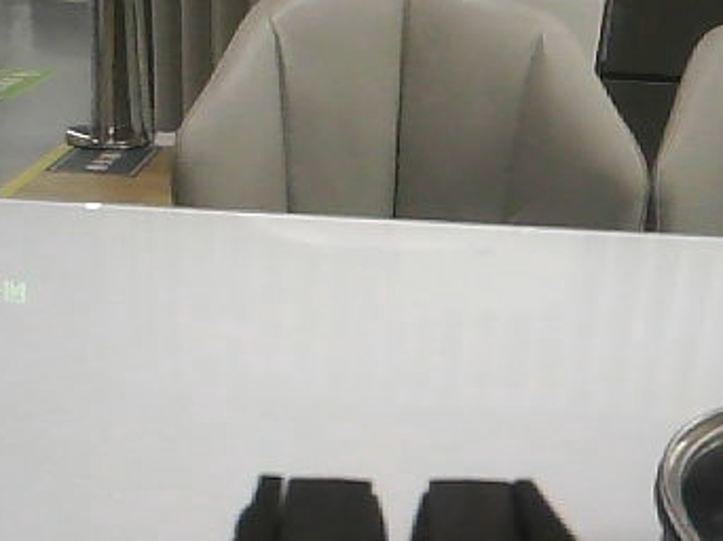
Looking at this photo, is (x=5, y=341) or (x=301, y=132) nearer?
(x=5, y=341)

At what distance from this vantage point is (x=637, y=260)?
2.665 ft

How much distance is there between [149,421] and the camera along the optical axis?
21.07 inches

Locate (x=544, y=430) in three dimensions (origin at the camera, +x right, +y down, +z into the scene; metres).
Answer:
(0.098, 0.085, 0.547)

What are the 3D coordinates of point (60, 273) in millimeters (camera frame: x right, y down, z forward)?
(-203, 2, 710)

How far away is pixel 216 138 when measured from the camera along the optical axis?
1025mm

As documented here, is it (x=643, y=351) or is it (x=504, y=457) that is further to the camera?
(x=643, y=351)

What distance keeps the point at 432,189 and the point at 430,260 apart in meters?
0.367

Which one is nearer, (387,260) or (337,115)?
(387,260)

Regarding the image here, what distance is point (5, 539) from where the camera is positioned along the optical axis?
0.435 m

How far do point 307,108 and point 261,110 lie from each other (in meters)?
0.058

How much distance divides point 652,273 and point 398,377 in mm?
282

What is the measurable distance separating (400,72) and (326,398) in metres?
0.648

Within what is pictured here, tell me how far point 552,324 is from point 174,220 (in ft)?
1.057

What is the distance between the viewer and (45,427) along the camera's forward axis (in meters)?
0.525

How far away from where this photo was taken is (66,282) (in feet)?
2.287

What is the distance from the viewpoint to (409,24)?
114.7 cm

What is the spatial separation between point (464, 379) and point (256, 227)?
0.291m

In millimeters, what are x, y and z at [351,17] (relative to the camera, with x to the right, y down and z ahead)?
(-10, -270, 1124)

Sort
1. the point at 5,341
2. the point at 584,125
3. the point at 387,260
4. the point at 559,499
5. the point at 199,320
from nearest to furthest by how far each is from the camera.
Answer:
the point at 559,499, the point at 5,341, the point at 199,320, the point at 387,260, the point at 584,125

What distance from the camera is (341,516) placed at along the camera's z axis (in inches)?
3.93

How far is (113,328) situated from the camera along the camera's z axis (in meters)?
0.640

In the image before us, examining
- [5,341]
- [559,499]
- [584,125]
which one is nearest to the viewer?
[559,499]
